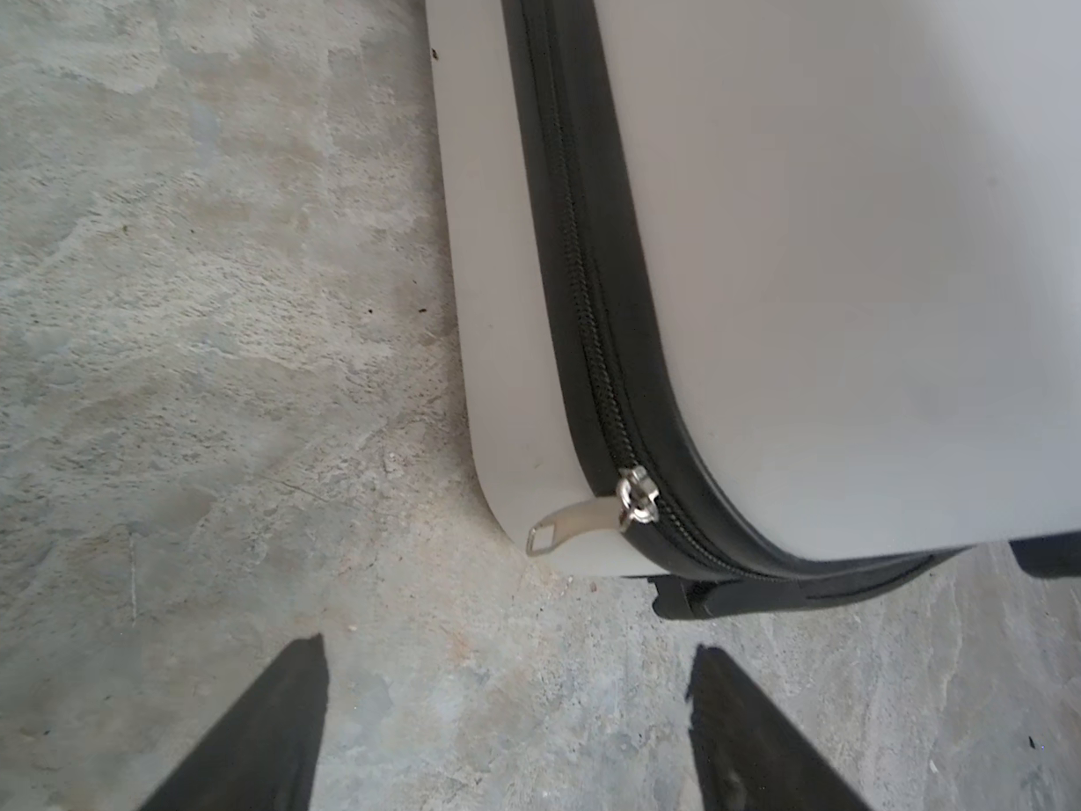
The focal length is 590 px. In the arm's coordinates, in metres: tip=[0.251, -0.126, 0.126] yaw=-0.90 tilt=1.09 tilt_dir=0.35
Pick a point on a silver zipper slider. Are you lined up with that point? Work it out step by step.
Silver zipper slider: pixel (632, 506)
Spot straight below the gripper: (297, 687)
Error right in the image ≈ 0.044 m
Error up in the image ≈ 0.033 m
Image right, in the arm's axes = (cos(yaw), sin(yaw)) = (cos(-0.90), sin(-0.90)) = (0.622, -0.783)
Image up, in the arm's axes = (-sin(yaw), cos(yaw)) = (0.783, 0.622)
Move = error right × image right + error up × image up = 0.044 × (0.622, -0.783) + 0.033 × (0.783, 0.622) = (0.053, -0.014) m
Target = tip + move = (0.251, -0.126) + (0.053, -0.014) = (0.304, -0.140) m
Distance to move = √(0.053² + (-0.014)²) = 0.055 m
Lined up (within 0.02 m)? 0.055 ≥ 0.02, so no
